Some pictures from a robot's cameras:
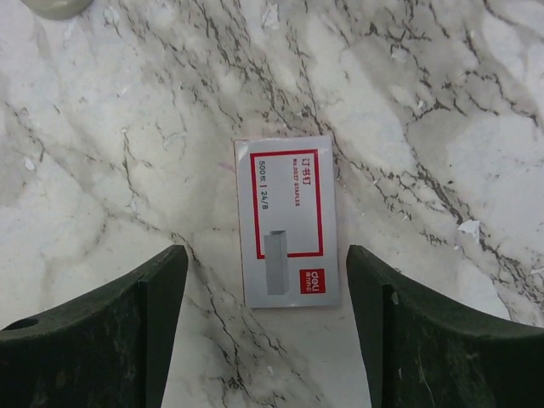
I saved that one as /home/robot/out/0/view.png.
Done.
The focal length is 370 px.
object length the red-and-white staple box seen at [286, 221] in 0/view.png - 6.9 cm.
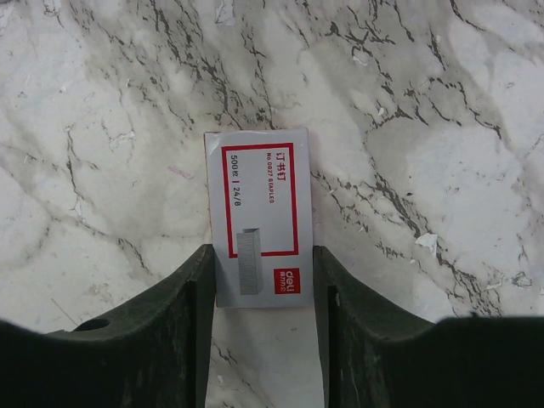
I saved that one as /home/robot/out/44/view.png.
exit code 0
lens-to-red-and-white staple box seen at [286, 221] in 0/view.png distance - 15.1 cm.
